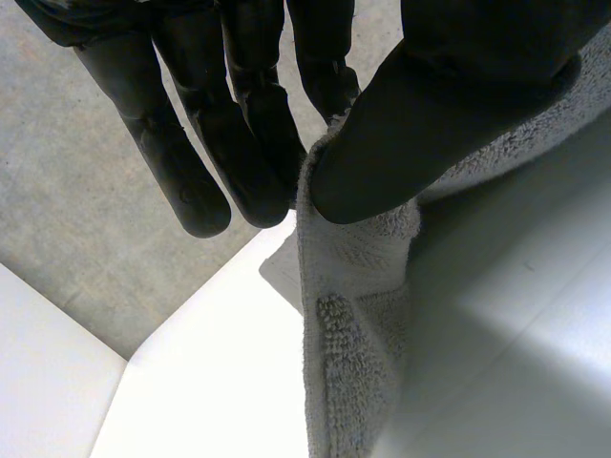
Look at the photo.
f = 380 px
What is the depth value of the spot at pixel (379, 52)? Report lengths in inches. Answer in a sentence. In camera coordinates, the spot at pixel (379, 52) has a depth of 26.8 inches.
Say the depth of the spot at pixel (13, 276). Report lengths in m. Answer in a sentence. In camera coordinates, the spot at pixel (13, 276) has a depth of 0.579 metres.
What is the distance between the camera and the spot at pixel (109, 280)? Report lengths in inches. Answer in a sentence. The spot at pixel (109, 280) sits 24.8 inches from the camera.
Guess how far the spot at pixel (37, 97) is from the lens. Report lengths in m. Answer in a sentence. In this image, the depth of the spot at pixel (37, 97) is roughly 0.559 metres.
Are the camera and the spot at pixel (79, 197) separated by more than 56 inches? no
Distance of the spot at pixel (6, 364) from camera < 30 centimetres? no
